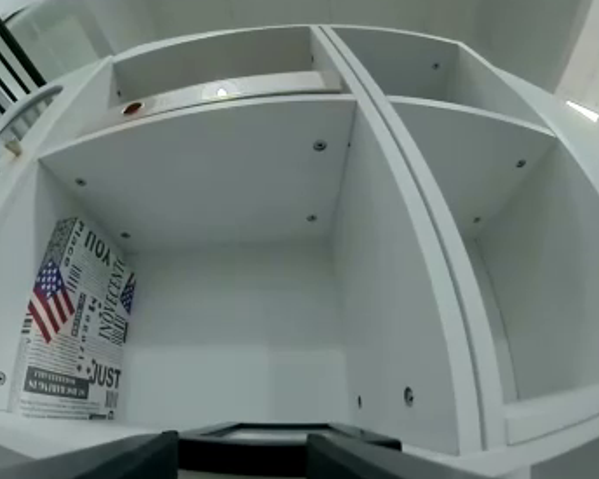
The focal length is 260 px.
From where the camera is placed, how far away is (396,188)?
8.27 inches

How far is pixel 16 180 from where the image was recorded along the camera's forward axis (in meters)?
0.21

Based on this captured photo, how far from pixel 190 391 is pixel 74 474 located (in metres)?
0.34

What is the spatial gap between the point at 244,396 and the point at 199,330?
0.407ft

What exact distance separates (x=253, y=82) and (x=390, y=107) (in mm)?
151

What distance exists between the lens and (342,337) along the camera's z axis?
0.37m

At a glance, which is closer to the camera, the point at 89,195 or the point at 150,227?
the point at 89,195

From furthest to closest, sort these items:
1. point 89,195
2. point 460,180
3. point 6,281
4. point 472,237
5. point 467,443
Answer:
point 472,237
point 460,180
point 89,195
point 6,281
point 467,443

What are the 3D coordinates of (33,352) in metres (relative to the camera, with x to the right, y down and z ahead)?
(-0.275, 0.104, 0.169)

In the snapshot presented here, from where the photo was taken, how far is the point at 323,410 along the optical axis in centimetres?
31.0

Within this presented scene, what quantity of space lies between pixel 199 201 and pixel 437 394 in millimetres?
353

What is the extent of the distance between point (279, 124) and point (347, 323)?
26.3cm

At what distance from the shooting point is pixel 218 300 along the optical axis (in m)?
0.39

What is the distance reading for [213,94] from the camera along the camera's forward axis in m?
0.28

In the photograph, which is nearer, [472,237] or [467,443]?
[467,443]

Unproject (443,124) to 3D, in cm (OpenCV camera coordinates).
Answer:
(16.7, -13.7, 30.1)

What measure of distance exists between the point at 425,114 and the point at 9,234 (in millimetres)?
480

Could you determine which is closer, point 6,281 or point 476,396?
point 476,396

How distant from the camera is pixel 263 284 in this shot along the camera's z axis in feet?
1.35

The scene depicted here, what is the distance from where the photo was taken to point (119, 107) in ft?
0.96

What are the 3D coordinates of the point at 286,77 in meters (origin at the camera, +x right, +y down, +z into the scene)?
(-0.009, -0.190, 0.302)

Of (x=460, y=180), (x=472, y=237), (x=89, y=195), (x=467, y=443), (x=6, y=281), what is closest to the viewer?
(x=467, y=443)

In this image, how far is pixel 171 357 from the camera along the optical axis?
1.096ft
